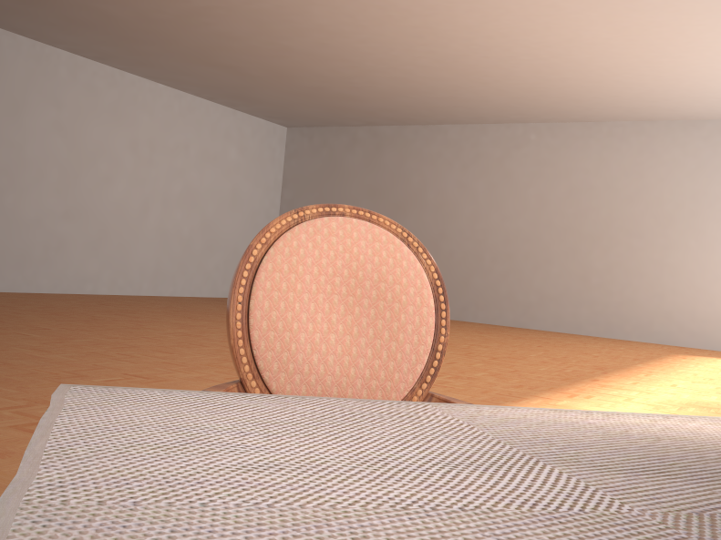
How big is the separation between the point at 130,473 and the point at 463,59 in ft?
38.5

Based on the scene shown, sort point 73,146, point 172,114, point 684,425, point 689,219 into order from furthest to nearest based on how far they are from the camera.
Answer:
1. point 172,114
2. point 689,219
3. point 73,146
4. point 684,425

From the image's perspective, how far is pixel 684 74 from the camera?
37.9ft

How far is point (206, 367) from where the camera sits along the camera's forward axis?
601 cm

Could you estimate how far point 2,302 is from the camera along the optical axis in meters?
10.3

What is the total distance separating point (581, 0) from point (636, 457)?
9.06 meters

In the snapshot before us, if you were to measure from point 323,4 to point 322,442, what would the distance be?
967cm

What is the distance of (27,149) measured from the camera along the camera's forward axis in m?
12.6

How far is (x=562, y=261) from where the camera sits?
15.5 meters

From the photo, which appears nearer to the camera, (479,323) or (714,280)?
(714,280)

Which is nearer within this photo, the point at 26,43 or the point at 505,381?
the point at 505,381

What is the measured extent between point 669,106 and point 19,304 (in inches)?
417

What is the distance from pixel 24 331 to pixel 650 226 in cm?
1120

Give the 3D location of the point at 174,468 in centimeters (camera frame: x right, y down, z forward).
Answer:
(-12, 13, 52)

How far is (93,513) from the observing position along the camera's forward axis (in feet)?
1.37

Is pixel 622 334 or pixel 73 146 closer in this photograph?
pixel 73 146

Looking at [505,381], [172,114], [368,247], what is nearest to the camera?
[368,247]

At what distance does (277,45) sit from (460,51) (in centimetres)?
265

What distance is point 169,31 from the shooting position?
1141cm

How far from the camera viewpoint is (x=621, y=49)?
1061 cm

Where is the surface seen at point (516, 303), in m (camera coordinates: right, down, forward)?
(3.03, 0.65, 15.86)

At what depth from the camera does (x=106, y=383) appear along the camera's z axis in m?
4.86

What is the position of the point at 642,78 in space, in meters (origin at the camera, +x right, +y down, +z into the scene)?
(4.13, -2.81, 11.97)
